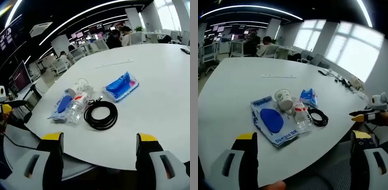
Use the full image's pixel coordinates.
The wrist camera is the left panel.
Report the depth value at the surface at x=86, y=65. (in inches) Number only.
31.2
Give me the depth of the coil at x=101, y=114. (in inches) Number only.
10.9
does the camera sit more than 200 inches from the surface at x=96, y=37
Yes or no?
no
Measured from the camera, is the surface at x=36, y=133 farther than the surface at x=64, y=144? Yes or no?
yes
